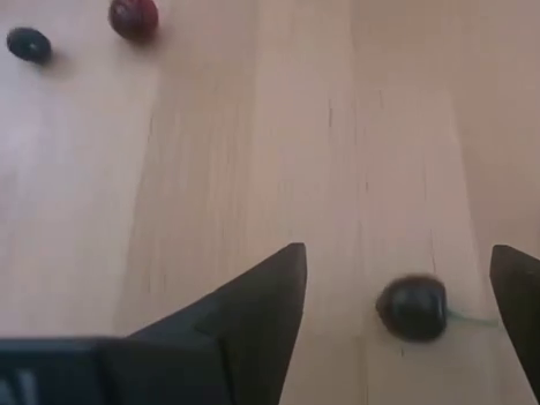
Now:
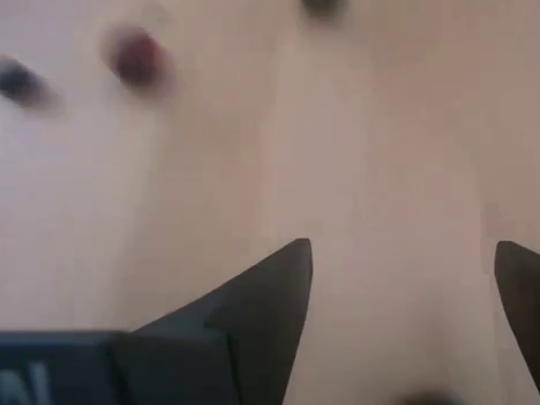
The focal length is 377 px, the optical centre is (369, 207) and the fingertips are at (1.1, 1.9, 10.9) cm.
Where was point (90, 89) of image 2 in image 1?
[93, 46]
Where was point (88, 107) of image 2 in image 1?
[93, 64]
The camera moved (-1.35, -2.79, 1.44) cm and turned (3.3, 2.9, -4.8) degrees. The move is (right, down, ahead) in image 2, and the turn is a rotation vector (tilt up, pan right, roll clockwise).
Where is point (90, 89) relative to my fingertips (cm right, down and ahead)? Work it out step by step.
Match in image 1: (93, 46)
Lens distortion: small
With the camera's turn undone = (93, 46) rotated by (-3.3, -2.9, 4.8) degrees = (84, 42)
Parallax in y = 42 − 89 = -47 px
Pixels from centre = 42 − 207 = -165 px
Depth = (focal length × move down − pixels from centre × move ahead) ÷ parallax = (377 × (-2.79) − (-165) × 1.44) ÷ (-47) = (-1051.83 − (-237.6)) ÷ (-47) = -814.23 ÷ (-47) = 17.3 cm
Right of the camera ≈ -13.0 cm
Down from the camera ≈ -5.5 cm
From the fingertips = (right, down, depth) − fingertips = (-13.0, -5.5, 17.3) − (1.1, 1.9, 10.9) = (-14.1, -7.4, 6.4) cm
Would closing now pinch that exact spot? no
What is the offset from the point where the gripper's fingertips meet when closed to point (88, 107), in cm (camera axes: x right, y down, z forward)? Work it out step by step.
Match in image 1: (93, 64)
Lens distortion: small
With the camera's turn undone = (93, 64) rotated by (-3.3, -2.9, 4.8) degrees = (82, 60)
Parallax in y = 60 − 107 = -47 px
Pixels from centre = 60 − 207 = -147 px
Depth = (focal length × move down − pixels from centre × move ahead) ÷ parallax = (377 × (-2.79) − (-147) × 1.44) ÷ (-47) = (-1051.83 − (-211.68)) ÷ (-47) = -840.15 ÷ (-47) = 17.9 cm
Right of the camera ≈ -13.5 cm
Down from the camera ≈ -4.8 cm
From the fingertips = (right, down, depth) − fingertips = (-13.5, -4.8, 17.9) − (1.1, 1.9, 10.9) = (-14.6, -6.7, 7.0) cm
Would closing now pinch that exact spot? no
